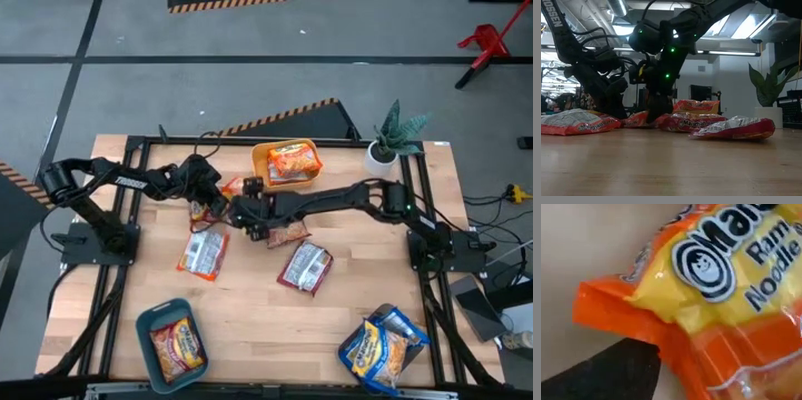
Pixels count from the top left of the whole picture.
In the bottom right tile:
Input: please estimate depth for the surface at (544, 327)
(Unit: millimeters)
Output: Maybe 111mm.
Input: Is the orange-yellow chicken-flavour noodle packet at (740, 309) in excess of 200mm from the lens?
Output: No.
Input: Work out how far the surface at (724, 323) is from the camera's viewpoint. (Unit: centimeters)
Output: The depth is 9.3cm.
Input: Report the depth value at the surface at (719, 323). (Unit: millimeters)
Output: It's 93mm away.
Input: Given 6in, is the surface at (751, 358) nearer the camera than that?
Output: Yes.
